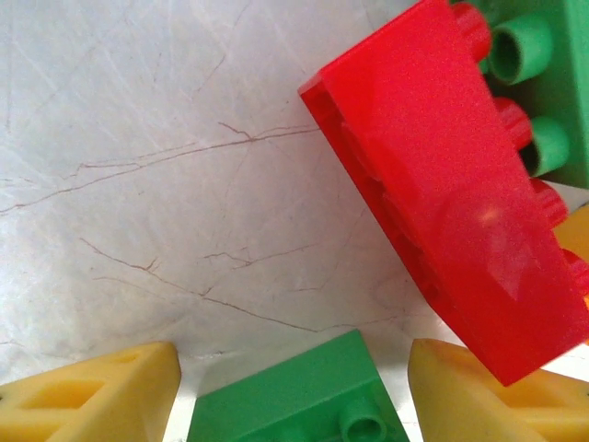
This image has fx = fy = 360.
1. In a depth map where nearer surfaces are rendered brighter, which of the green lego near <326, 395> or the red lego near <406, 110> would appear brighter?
the red lego
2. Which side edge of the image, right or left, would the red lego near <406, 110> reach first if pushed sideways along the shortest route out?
right
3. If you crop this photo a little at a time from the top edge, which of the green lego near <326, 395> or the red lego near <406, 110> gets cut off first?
the red lego
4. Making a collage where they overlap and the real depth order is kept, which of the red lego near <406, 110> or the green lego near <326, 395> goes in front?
the red lego
